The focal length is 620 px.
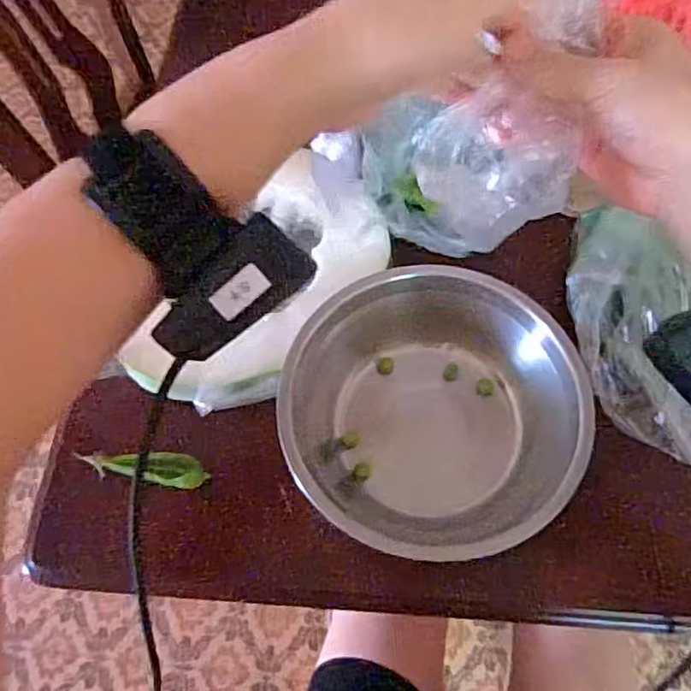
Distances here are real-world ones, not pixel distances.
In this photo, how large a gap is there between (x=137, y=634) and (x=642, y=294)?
104.1cm

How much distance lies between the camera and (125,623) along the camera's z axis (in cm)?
109.3

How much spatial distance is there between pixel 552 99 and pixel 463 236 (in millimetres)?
86

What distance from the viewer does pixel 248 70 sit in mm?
242

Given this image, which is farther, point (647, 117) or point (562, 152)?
point (562, 152)

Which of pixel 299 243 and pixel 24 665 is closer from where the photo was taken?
pixel 299 243

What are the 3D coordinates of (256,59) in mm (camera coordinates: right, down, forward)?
(-35, -113, 243)

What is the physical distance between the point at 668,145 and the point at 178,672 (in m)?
1.086

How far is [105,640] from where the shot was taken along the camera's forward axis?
1075 mm

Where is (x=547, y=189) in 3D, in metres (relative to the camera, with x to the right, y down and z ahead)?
(0.109, -0.084, 0.332)

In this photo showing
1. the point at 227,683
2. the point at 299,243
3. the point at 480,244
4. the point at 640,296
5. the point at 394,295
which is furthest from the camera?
the point at 227,683

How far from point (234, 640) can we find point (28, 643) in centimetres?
37.1

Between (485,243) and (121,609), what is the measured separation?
1.033m

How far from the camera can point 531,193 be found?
0.337m

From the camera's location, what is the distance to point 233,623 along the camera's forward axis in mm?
1078

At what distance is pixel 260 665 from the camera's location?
3.448 ft

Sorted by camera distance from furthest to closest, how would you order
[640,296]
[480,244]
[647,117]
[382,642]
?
[382,642] → [640,296] → [480,244] → [647,117]

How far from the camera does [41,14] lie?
2.578 feet

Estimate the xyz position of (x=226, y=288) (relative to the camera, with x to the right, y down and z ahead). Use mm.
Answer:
(-48, -23, 251)

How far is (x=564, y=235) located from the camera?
1.595 ft

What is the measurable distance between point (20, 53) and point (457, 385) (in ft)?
2.264

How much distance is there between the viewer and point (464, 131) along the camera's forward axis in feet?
1.104

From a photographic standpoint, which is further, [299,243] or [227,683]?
[227,683]
